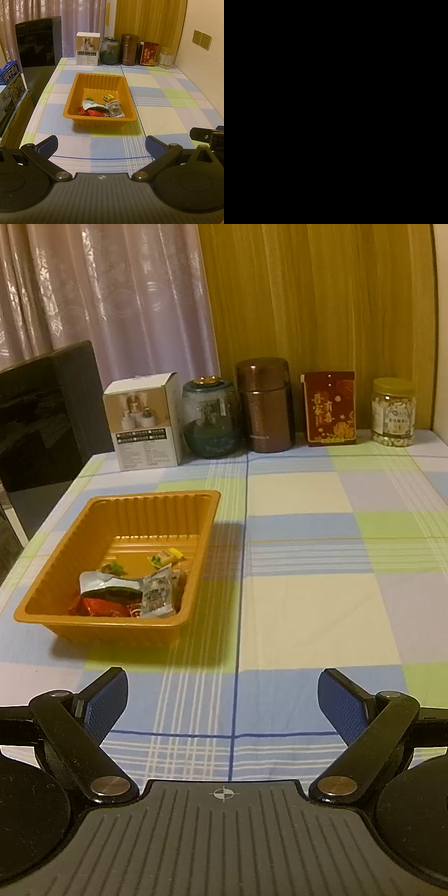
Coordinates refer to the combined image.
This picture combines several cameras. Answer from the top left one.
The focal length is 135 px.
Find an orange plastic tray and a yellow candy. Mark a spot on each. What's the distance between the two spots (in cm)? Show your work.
Orange plastic tray: pixel (76, 90), depth ≈ 50.1 cm
Yellow candy: pixel (107, 97), depth ≈ 53.6 cm
Difference across the image ≈ 12.1 cm
Depth difference = 53.6 - 50.1 = 3.5 cm
Straight-line distance = √(difference across the image² + depth difference²) = √(12.1² + 3.5²) = 12.6 cm
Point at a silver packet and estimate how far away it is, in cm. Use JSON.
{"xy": [88, 104], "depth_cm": 46.0}
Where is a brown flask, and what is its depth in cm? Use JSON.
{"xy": [128, 50], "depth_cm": 77.0}
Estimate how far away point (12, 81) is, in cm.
79.2
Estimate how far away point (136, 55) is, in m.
0.860
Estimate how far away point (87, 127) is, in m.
0.423
